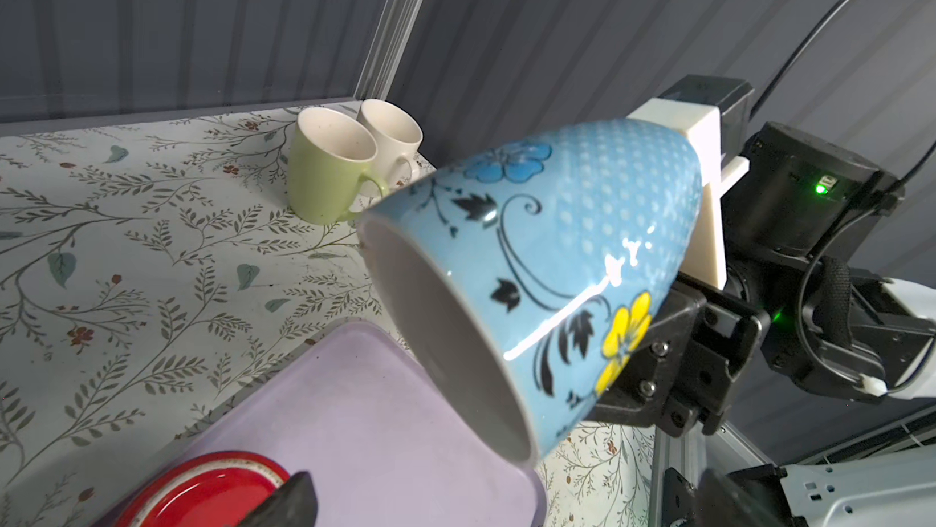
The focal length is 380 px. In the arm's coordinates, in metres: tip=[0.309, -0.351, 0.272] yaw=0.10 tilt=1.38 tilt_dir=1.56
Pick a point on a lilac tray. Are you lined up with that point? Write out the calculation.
Lilac tray: at (430, 513)
Going straight down, the gripper lands at: (501, 494)
Offset right in the picture ≈ 0.077 m (measured in the arm's xy plane; from this camera angle, the point appears left of the landing spot)
Offset up in the picture ≈ 0.092 m (measured in the arm's xy plane; from this camera angle, the point appears below the landing spot)
Picture right, in the arm's axes = (cos(yaw), sin(yaw)) = (cos(0.10), sin(0.10)) = (0.995, 0.100)
Picture up, in the arm's axes = (-sin(yaw), cos(yaw)) = (-0.100, 0.995)
Move = offset right * picture right + offset up * picture up = 0.077 * (0.995, 0.100) + 0.092 * (-0.100, 0.995) = (0.067, 0.099) m
Target = tip + move = (0.309, -0.351) + (0.067, 0.099) = (0.376, -0.252) m
Length of the move = sqrt(0.067^2 + 0.099^2) = 0.120 m
Lined up (within 0.02 m)? 0.120 >= 0.02, so no
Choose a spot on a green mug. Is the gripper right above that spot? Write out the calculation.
Green mug: at (342, 162)
Going straight down, the gripper lands at: (501, 494)
Offset right in the picture ≈ -0.104 m
Offset up in the picture ≈ 0.332 m
Picture right, in the arm's axes = (cos(yaw), sin(yaw)) = (cos(0.10), sin(0.10)) = (0.995, 0.100)
Picture up, in the arm's axes = (-sin(yaw), cos(yaw)) = (-0.100, 0.995)
Move = offset right * picture right + offset up * picture up = -0.104 * (0.995, 0.100) + 0.332 * (-0.100, 0.995) = (-0.137, 0.320) m
Target = tip + move = (0.309, -0.351) + (-0.137, 0.320) = (0.172, -0.031) m
Length of the move = sqrt((-0.137)^2 + 0.320^2) = 0.348 m
Lined up (within 0.02 m)? 0.348 >= 0.02, so no
